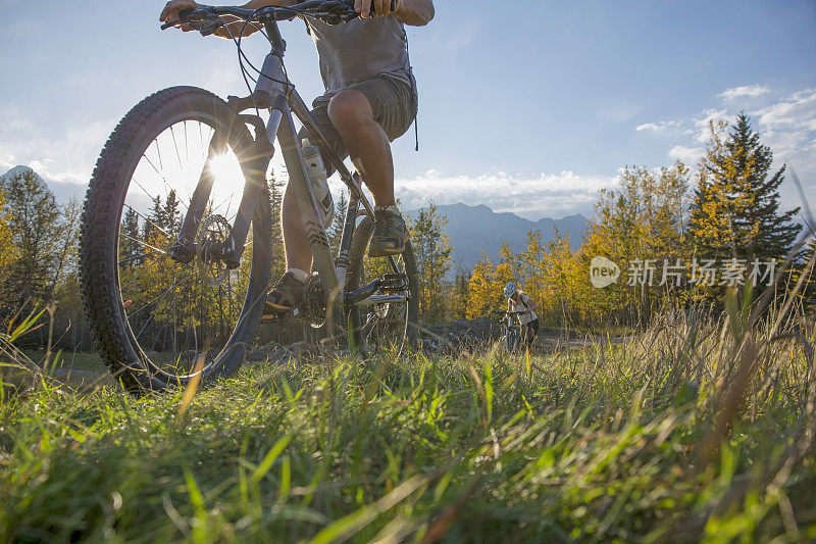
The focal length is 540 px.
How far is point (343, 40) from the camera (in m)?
1.868
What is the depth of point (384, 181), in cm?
186.9
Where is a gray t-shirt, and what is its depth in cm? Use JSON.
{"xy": [360, 51], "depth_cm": 187.0}
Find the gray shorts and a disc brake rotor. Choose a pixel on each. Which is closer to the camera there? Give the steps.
Gray shorts: pixel (383, 108), depth ≈ 180.3 cm
Disc brake rotor: pixel (213, 248), depth ≈ 129.0 cm
Compare the depths: 129.0 < 180.3
Closer: disc brake rotor
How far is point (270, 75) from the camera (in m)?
1.480
